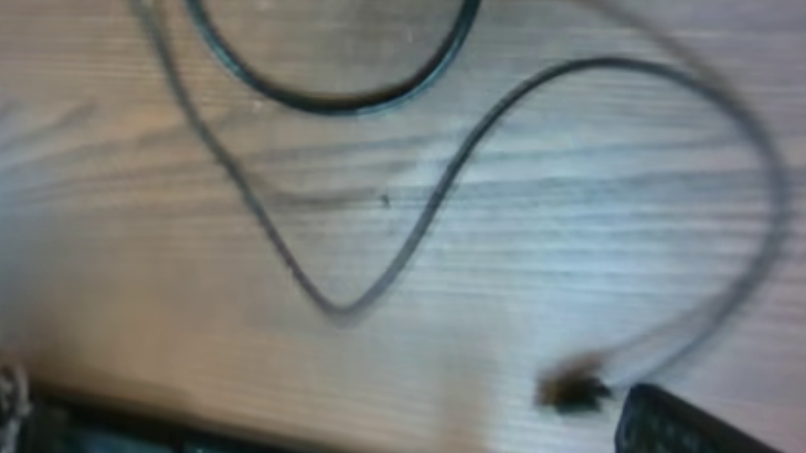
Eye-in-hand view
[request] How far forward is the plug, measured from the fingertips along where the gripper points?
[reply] 141 millimetres
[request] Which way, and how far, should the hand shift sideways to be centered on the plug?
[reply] right 114 millimetres
